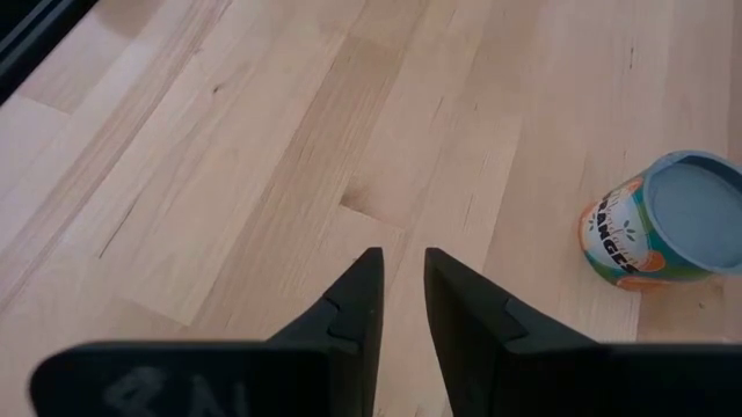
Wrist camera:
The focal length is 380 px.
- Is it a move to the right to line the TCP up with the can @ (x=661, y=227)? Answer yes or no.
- yes
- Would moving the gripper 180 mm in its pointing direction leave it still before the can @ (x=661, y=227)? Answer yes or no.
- no
